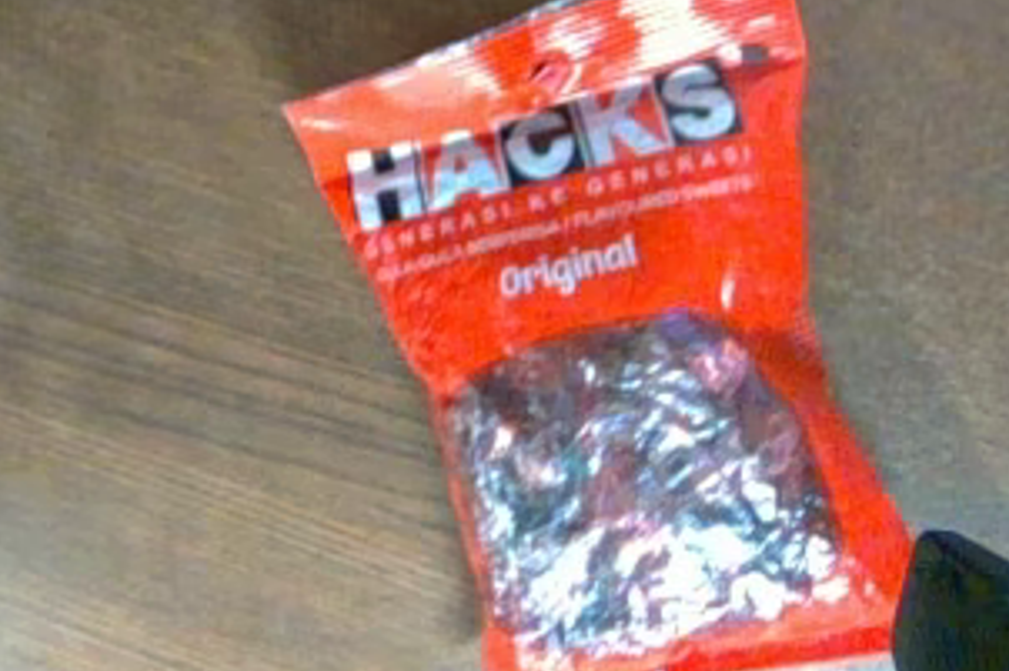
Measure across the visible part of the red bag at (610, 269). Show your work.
Actual size: about 15.9 cm
Opposite edges: (528, 14), (739, 669)
Size in pixels = sqrt((739 - 528)^2 + (669 - 14)^2) = 688 px
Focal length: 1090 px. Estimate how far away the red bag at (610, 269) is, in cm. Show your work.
Distance = focal length * actual size / size in pixels = 1090 * 15.9 / 688 = 25.2 cm
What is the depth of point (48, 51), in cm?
27.8
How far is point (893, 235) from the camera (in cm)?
26.1
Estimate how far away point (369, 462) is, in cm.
28.1
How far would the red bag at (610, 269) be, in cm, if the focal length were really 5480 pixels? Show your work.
Distance = focal length * actual size / size in pixels = 5480 * 15.9 / 688 = 126.6 cm
